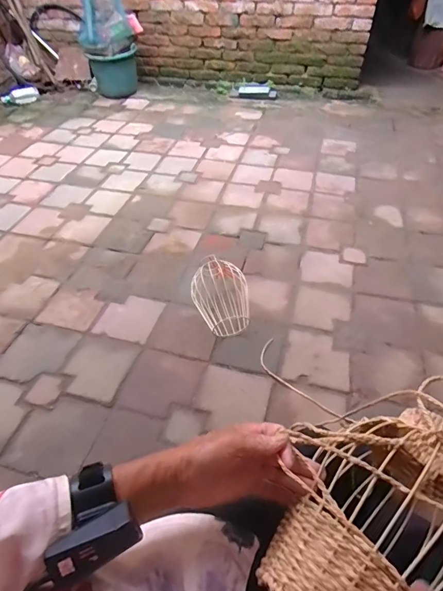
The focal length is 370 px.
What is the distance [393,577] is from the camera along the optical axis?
0.300 metres

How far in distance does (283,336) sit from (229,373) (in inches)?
8.62

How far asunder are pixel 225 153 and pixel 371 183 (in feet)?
2.686

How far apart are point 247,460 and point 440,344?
104.3 centimetres

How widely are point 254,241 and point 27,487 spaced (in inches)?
50.59

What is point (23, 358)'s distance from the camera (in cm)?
110.3

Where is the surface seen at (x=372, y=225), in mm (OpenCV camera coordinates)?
(651, -300, 1574)

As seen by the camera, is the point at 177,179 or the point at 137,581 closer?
the point at 137,581

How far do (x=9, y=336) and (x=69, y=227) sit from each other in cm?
66.4

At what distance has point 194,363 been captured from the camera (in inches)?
43.20

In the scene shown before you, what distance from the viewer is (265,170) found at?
192.5 cm

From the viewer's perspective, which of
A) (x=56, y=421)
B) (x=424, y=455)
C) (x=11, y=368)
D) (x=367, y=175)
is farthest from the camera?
(x=367, y=175)

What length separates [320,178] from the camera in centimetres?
183.2

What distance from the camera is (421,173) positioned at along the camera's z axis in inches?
74.32

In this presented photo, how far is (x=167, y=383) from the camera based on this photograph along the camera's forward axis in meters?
1.037

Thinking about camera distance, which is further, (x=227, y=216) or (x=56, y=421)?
(x=227, y=216)

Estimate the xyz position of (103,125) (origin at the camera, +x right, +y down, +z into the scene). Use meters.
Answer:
(-0.783, -1.127, 2.421)

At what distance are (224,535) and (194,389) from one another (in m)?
0.641

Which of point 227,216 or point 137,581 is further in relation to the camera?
point 227,216

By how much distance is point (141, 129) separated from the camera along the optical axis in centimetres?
244.6

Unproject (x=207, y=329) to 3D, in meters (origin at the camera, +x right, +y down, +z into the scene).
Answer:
(-0.043, 0.109, 1.164)

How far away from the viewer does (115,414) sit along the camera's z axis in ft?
3.159

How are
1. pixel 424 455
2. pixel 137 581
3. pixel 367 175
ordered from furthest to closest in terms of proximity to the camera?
pixel 367 175, pixel 424 455, pixel 137 581
